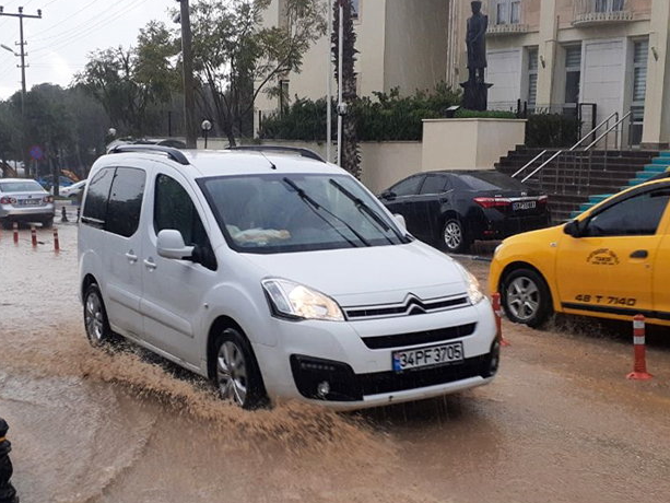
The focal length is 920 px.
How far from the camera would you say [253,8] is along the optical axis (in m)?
32.5

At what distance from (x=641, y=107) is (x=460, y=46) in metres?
7.09

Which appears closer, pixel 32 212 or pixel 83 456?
pixel 83 456

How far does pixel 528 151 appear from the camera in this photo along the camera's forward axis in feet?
77.9

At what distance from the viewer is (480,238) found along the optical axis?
54.0 feet

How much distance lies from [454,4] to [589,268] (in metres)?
23.6

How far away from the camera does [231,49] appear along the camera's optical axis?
32178mm

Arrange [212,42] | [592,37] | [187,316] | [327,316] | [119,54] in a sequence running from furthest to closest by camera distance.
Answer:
[119,54]
[212,42]
[592,37]
[187,316]
[327,316]

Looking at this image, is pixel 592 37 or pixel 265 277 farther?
pixel 592 37

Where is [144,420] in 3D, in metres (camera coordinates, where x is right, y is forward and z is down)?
(-1.41, 6.78, 1.26)

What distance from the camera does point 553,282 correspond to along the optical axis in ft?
30.5

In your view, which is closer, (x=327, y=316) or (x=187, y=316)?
(x=327, y=316)

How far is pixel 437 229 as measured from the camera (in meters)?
17.3

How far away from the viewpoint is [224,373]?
20.5 ft

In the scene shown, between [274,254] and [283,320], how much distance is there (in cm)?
73

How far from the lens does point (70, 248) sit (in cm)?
2056

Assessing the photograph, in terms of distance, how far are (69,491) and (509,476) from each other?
2640 mm

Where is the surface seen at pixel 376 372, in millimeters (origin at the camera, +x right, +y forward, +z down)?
(253, 5585, 737)

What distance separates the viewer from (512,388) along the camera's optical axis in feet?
24.0

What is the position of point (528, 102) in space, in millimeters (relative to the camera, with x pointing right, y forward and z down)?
(6150, 29322, -4742)

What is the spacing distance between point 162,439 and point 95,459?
47 centimetres

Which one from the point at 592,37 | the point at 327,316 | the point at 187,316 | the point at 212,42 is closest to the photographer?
the point at 327,316

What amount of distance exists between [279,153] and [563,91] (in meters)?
21.7
